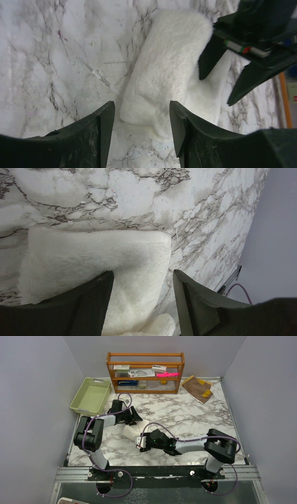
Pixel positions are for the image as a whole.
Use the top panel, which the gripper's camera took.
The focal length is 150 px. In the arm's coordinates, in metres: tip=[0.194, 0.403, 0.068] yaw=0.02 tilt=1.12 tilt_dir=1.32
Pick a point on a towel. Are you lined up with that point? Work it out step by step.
Towel: pixel (168, 66)
Where the gripper would land, going straight down: (132, 105)
Gap right in the picture ≈ 0.032 m
Gap up in the picture ≈ 0.042 m
Picture right, in the arm's axes = (cos(yaw), sin(yaw)) = (cos(0.02), sin(0.02)) = (1.000, 0.020)
Picture up, in the arm's axes = (-sin(yaw), cos(yaw)) = (-0.020, 1.000)
Move = gap right · picture right + gap up · picture up = 0.032 · (1.000, 0.020) + 0.042 · (-0.020, 1.000) = (0.031, 0.043) m
New position = tip + move = (0.194, 0.403) + (0.031, 0.043) = (0.225, 0.446) m
Length of the move = √(0.031² + 0.043²) = 0.053 m
Lined up (within 0.02 m)? 0.053 ≥ 0.02, so no
